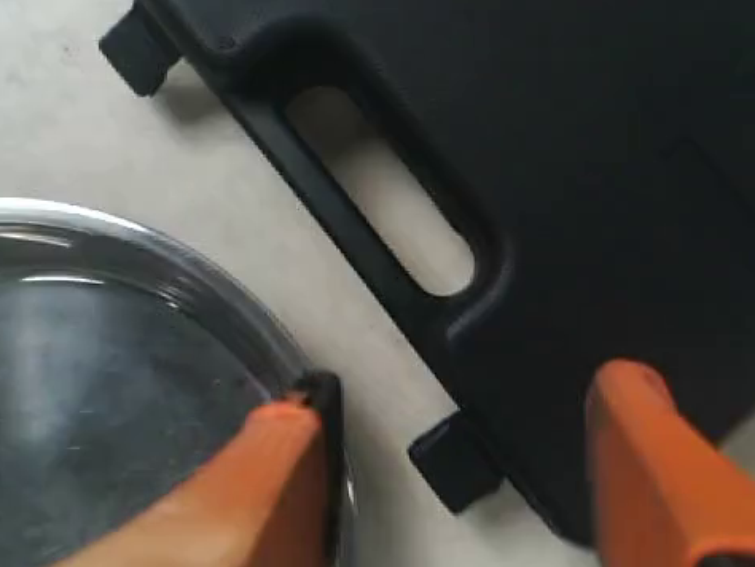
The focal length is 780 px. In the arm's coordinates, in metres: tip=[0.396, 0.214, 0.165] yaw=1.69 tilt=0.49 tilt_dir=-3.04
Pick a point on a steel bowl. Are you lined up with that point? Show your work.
Steel bowl: at (110, 411)
Where the gripper would land: (456, 373)
Offset right in the image ≈ -0.123 m
Offset up in the image ≈ -0.018 m
Image right, in the arm's axes = (cos(yaw), sin(yaw)) = (cos(1.69), sin(1.69)) = (-0.119, 0.993)
Image up, in the arm's axes = (-sin(yaw), cos(yaw)) = (-0.993, -0.119)
Move = offset right × image right + offset up × image up = -0.123 × (-0.119, 0.993) + (-0.018) × (-0.993, -0.119) = (0.033, -0.120) m
New position = tip + move = (0.396, 0.214) + (0.033, -0.120) = (0.429, 0.094) m
Length of the move = √(0.033² + (-0.120)²) = 0.124 m
Lined up (within 0.02 m)? 0.124 ≥ 0.02, so no
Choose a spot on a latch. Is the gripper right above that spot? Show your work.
Latch: at (457, 462)
Where the gripper would land: (456, 373)
Offset right in the image ≈ 0.001 m
Offset up in the image ≈ -0.030 m
Image right, in the arm's axes = (cos(yaw), sin(yaw)) = (cos(1.69), sin(1.69)) = (-0.119, 0.993)
Image up, in the arm's axes = (-sin(yaw), cos(yaw)) = (-0.993, -0.119)
Move = offset right × image right + offset up × image up = 0.001 × (-0.119, 0.993) + (-0.030) × (-0.993, -0.119) = (0.030, 0.005) m
New position = tip + move = (0.396, 0.214) + (0.030, 0.005) = (0.426, 0.219) m
Length of the move = √(0.030² + 0.005²) = 0.030 m
Lined up (within 0.02 m)? 0.030 ≥ 0.02, so no
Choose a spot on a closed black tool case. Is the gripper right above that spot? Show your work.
Closed black tool case: at (633, 107)
Where the gripper would land: (456, 373)
Offset right in the image ≈ 0.056 m
Offset up in the image ≈ 0.087 m
Image right, in the arm's axes = (cos(yaw), sin(yaw)) = (cos(1.69), sin(1.69)) = (-0.119, 0.993)
Image up, in the arm's axes = (-sin(yaw), cos(yaw)) = (-0.993, -0.119)
Move = offset right × image right + offset up × image up = 0.056 × (-0.119, 0.993) + 0.087 × (-0.993, -0.119) = (-0.093, 0.045) m
New position = tip + move = (0.396, 0.214) + (-0.093, 0.045) = (0.303, 0.259) m
Length of the move = √((-0.093)² + 0.045²) = 0.103 m
Lined up (within 0.02 m)? 0.103 ≥ 0.02, so no
